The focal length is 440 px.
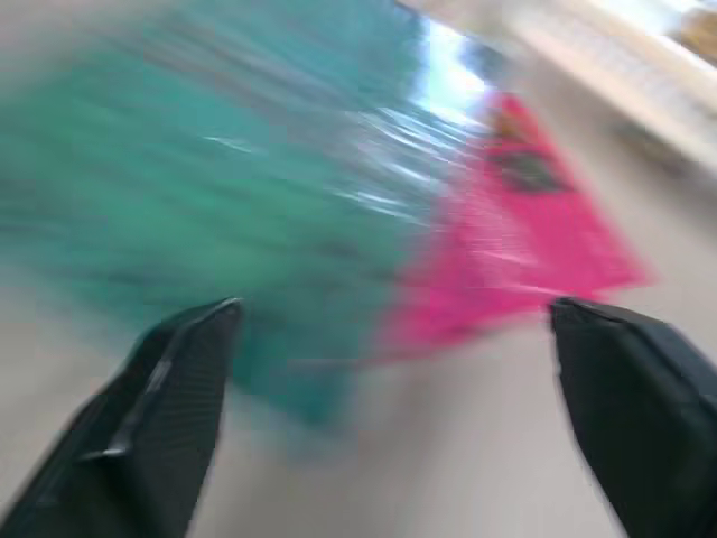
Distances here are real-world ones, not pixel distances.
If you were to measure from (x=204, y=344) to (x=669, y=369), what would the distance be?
0.246 feet

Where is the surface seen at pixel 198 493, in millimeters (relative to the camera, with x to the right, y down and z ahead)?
(-25, 38, 73)

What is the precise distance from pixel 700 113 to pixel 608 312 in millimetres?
220

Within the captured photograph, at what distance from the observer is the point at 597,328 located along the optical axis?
77 mm

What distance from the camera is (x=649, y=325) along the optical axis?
72mm

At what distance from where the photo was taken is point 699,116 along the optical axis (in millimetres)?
230

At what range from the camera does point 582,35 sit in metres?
0.233

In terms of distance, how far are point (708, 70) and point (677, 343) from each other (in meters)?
0.220

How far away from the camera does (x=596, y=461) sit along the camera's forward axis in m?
0.078

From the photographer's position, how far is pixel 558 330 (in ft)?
0.313

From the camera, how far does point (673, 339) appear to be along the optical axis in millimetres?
69

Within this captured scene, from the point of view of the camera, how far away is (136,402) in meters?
0.060

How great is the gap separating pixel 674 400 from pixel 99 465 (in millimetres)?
78

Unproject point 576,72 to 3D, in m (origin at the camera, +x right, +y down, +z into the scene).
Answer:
(0.128, -0.111, 0.249)

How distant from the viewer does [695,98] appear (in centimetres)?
22.5

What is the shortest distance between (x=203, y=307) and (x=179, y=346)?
19 millimetres

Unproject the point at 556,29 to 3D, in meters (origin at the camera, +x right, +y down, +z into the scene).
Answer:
(0.112, -0.130, 0.238)
